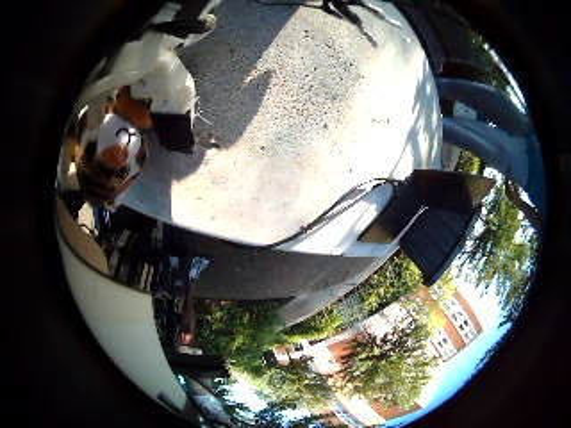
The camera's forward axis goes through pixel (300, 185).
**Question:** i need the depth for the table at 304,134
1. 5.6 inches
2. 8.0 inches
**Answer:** 1.

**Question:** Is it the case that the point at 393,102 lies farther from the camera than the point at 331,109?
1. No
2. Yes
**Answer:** 2.

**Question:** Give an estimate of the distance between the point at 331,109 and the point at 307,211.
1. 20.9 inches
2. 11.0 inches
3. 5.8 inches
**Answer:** 3.

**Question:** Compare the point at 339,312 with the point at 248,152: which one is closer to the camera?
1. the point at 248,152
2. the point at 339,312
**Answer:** 1.

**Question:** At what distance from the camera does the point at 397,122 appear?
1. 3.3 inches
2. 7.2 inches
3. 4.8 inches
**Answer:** 2.

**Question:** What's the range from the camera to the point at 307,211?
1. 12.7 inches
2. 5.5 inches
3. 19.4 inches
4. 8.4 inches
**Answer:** 4.

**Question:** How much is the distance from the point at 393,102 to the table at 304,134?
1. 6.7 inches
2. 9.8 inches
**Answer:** 1.

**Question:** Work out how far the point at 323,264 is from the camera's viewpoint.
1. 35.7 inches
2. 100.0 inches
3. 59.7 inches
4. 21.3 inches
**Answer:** 3.

